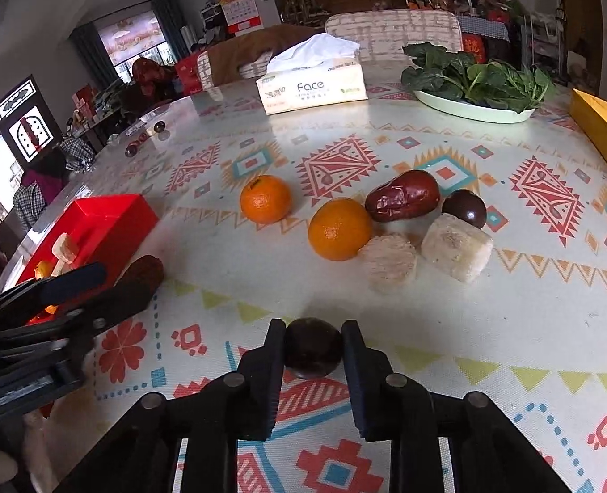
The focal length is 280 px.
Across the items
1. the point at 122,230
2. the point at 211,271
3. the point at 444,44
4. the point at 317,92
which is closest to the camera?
the point at 211,271

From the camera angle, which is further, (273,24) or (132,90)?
(132,90)

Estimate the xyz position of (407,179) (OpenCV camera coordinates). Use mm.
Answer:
(61, -40, 152)

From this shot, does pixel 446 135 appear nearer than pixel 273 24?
Yes

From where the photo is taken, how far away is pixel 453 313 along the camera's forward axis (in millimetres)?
121

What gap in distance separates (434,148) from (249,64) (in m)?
0.834

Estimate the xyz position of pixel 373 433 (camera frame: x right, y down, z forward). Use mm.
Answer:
(19, 51, 60)

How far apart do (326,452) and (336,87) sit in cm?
36.5

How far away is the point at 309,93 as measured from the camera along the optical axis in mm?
320

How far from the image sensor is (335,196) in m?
0.202

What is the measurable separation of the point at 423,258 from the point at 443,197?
58 millimetres

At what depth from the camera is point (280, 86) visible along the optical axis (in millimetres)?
317

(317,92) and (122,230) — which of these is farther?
(317,92)

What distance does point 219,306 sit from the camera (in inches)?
6.35

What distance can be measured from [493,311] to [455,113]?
0.236 meters

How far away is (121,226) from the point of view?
8.28 inches

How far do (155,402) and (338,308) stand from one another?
10.1 centimetres

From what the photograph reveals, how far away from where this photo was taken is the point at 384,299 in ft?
0.452

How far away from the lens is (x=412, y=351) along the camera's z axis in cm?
11.5

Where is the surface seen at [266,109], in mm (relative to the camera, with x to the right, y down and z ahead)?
(-52, -189, 344)

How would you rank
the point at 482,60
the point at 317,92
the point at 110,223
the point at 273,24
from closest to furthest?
the point at 110,223 < the point at 317,92 < the point at 482,60 < the point at 273,24

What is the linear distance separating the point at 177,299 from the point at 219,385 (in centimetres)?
12.0

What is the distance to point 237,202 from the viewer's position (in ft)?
0.754
